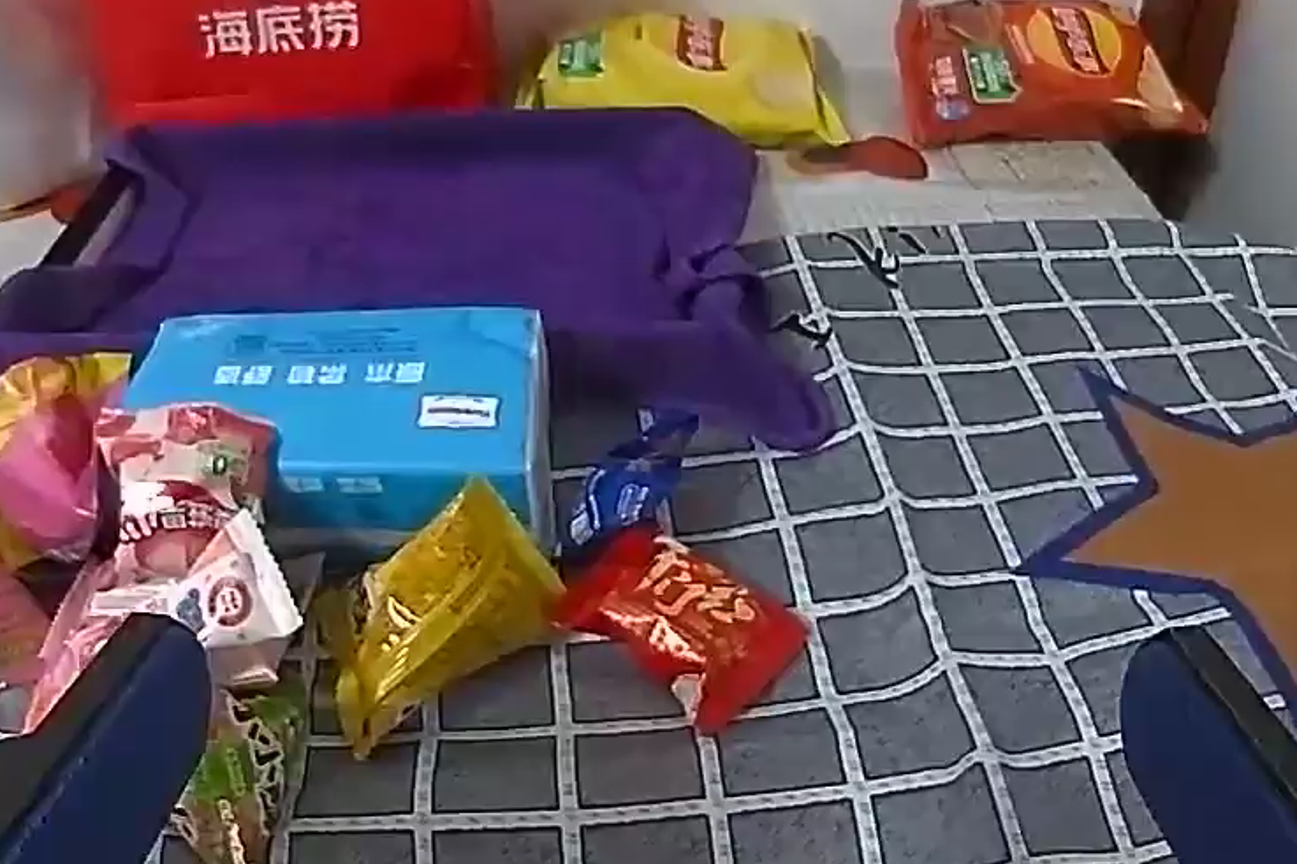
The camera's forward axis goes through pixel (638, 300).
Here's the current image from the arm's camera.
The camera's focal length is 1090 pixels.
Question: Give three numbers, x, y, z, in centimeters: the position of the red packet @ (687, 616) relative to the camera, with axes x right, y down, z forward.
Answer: (0.7, 9.4, 33.5)

